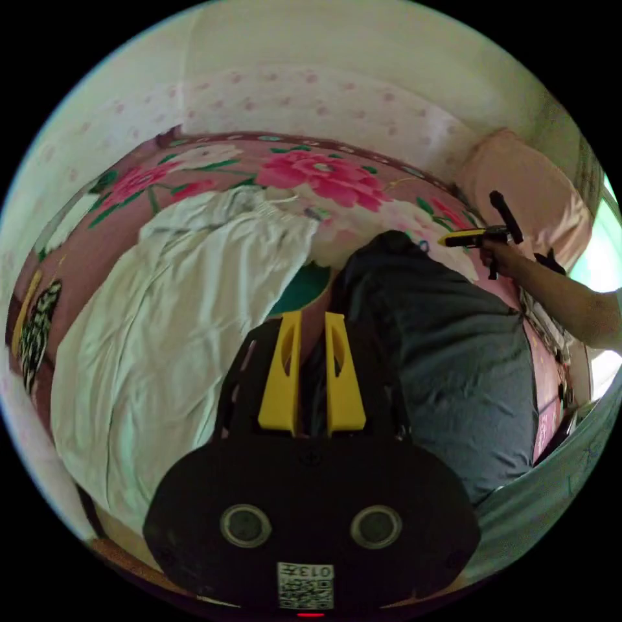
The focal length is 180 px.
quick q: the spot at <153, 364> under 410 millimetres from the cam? yes
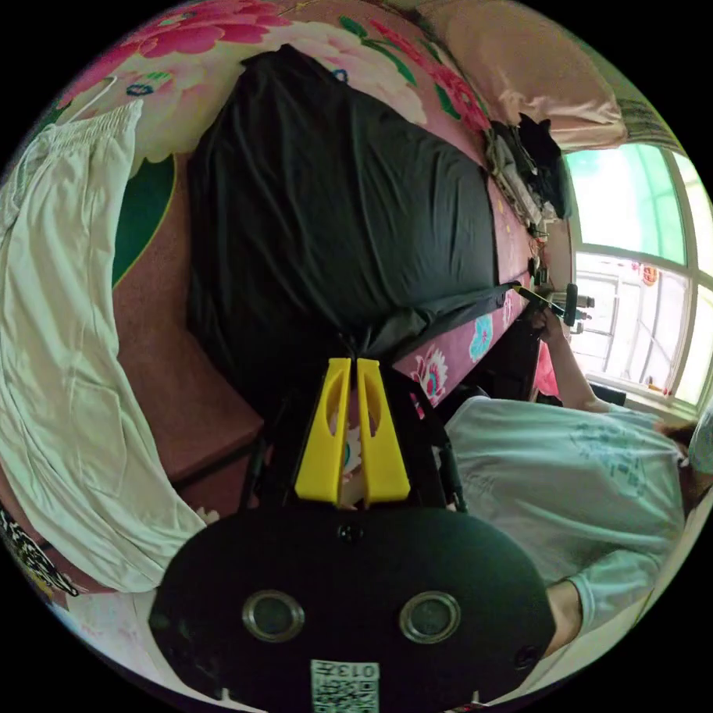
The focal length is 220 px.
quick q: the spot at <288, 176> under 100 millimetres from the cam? no
